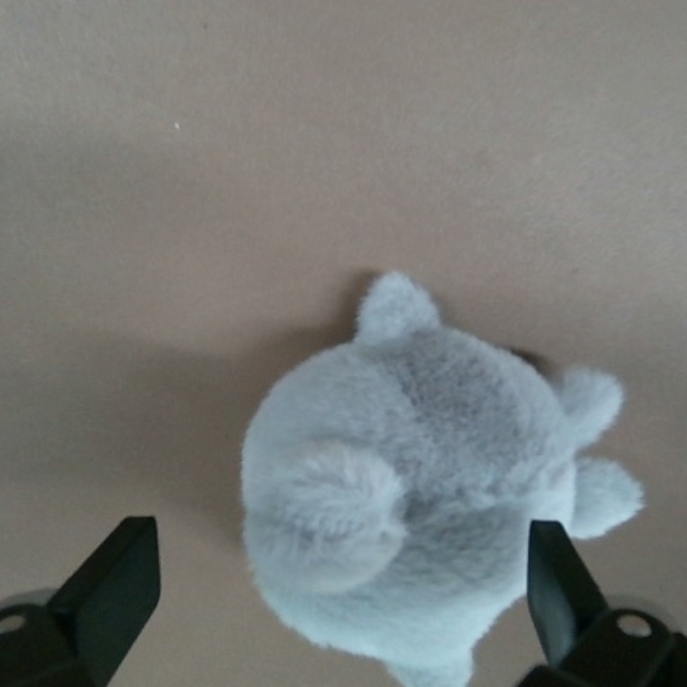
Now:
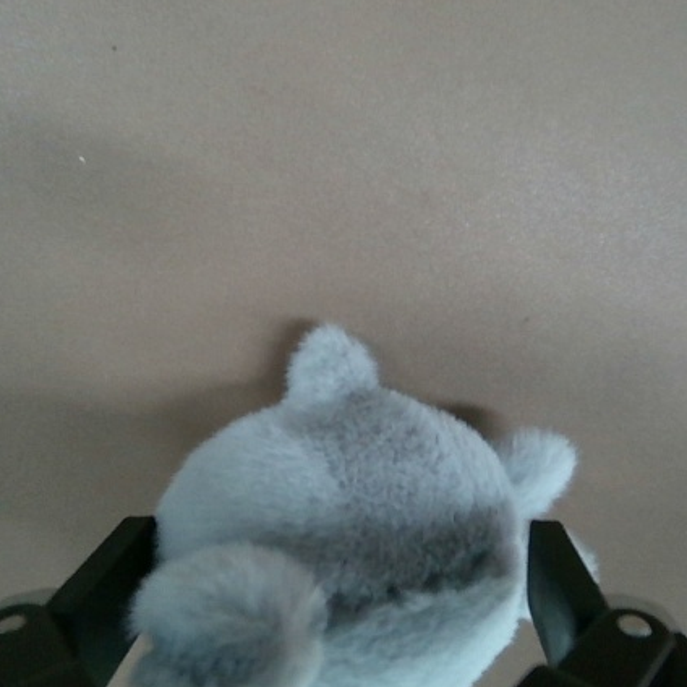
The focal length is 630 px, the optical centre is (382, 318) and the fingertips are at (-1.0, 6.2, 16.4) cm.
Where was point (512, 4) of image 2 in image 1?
out of view
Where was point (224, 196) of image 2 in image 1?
[300, 158]
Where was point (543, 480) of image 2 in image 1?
[593, 412]
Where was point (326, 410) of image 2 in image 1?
[395, 345]
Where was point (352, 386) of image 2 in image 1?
[417, 325]
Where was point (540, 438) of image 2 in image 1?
[589, 374]
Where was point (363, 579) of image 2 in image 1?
[435, 479]
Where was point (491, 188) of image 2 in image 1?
[543, 148]
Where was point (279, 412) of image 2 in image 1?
[353, 347]
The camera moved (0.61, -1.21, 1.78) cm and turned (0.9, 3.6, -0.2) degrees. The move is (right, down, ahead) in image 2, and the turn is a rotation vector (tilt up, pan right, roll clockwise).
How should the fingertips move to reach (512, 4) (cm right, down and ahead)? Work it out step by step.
Same point in image 1: out of view, so can't triangulate
Estimated depth ≈ 16.9 cm
Right of the camera = (x - centre x) × depth / focal length = (512 - 382) × 16.9 / 630 = 3.5 cm
Down from the camera = (y - centre y) × depth / focal length = (4 - 318) × 16.9 / 630 = -8.4 cm
From the fingertips = (right, down, depth) - fingertips = (3.5, -8.4, 16.9) - (-1.0, 6.2, 16.4) = (4.5, -14.6, 0.5) cm
Is that point where the fingertips would close? no
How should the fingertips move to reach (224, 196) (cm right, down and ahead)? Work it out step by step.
Same point in image 1: (300, 158)
Lens distortion: small
Without the rotation = (300, 158) rotated by (-0.9, -3.6, 0.2) degrees = (260, 167)
Disparity in x = 260 - 224 = 36 px
Pixels from centre = 260 - 382 = -122 px
Depth = (focal length × move right - pixels from centre × move ahead) / disparity = (630 × 0.61 - (-122) × 1.78) / 36 = (384.3 - (-217.16)) / 36 = 601.46 / 36 = 16.7 cm
Right of the camera = (x - centre x) × depth / focal length = (224 - 382) × 16.7 / 630 = -4.2 cm
Down from the camera = (y - centre y) × depth / focal length = (196 - 318) × 16.7 / 630 = -3.2 cm
From the fingertips = (right, down, depth) - fingertips = (-4.2, -3.2, 16.7) - (-1.0, 6.2, 16.4) = (-3.2, -9.4, 0.3) cm
Is that point where the fingertips would close? no
